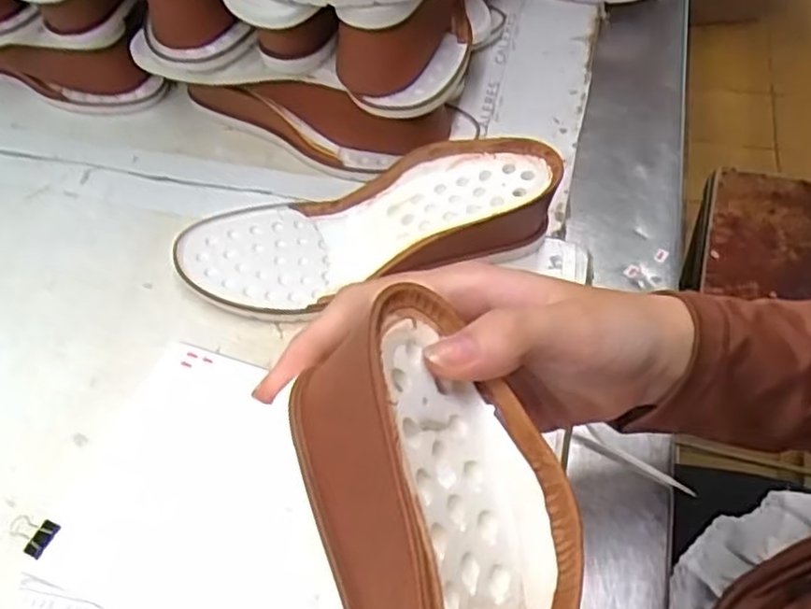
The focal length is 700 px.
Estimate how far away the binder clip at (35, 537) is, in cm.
37.6
